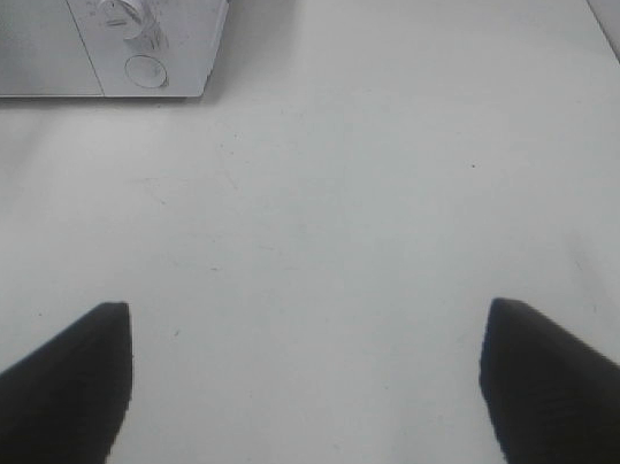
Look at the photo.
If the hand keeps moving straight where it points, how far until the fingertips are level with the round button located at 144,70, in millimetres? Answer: 415 mm
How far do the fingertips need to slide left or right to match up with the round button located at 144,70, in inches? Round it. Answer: 5 in to the left
